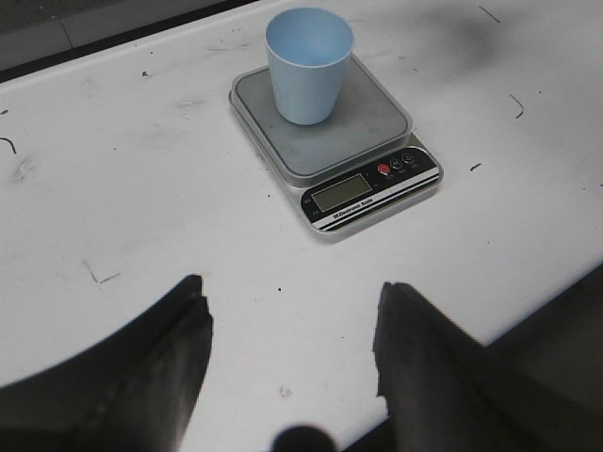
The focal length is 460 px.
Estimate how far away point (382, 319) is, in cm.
12.0
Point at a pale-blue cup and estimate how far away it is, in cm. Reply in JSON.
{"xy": [308, 40], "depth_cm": 42.9}
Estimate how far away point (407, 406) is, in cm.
10.1
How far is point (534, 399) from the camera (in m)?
0.072
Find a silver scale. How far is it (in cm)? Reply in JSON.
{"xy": [354, 169], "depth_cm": 43.9}
